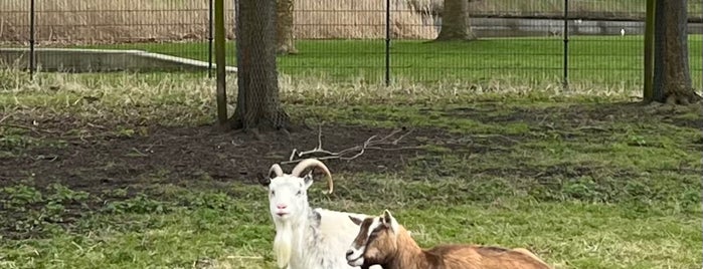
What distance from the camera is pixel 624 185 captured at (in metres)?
9.55

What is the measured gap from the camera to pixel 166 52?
2605 cm

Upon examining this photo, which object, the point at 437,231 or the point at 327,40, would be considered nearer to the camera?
the point at 437,231

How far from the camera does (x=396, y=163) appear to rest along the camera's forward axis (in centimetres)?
1059

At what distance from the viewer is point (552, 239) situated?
7695 mm

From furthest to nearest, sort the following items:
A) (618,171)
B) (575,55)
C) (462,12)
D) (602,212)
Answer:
(462,12)
(575,55)
(618,171)
(602,212)

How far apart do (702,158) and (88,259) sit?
5688mm

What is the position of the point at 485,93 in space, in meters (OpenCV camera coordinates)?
(1.77, -0.54, 16.84)

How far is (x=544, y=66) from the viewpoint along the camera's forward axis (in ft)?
75.1

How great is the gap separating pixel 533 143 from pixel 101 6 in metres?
18.9

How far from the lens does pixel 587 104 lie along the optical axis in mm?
15281

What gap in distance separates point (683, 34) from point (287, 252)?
10.1 meters

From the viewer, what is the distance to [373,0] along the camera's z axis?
97.2 ft

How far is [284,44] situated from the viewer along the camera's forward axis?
26.0 m

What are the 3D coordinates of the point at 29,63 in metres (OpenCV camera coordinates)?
(-5.14, -1.13, 20.33)

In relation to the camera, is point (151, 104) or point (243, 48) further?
point (151, 104)

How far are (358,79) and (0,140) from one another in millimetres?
7311

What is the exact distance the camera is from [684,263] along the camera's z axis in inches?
280

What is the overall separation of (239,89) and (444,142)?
1.97 m

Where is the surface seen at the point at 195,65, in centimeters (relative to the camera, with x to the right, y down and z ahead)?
(-264, -117, 2153)

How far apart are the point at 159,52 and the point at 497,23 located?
13.3 meters

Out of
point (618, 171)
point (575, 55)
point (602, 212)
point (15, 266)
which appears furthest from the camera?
point (575, 55)
